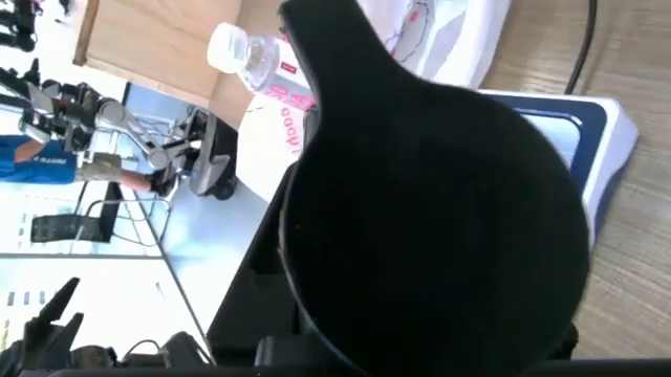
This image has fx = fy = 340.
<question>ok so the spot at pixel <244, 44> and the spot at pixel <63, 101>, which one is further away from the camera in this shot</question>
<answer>The spot at pixel <63, 101></answer>
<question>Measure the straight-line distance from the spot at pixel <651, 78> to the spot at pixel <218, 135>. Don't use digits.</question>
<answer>Seventy-five inches</answer>
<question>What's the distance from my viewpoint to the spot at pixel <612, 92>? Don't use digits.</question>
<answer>Ten inches</answer>
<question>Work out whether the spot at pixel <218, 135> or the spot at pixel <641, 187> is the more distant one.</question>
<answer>The spot at pixel <218, 135></answer>
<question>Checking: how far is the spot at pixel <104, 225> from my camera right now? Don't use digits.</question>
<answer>One hundred five inches</answer>
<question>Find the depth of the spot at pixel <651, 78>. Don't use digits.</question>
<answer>Nine inches</answer>
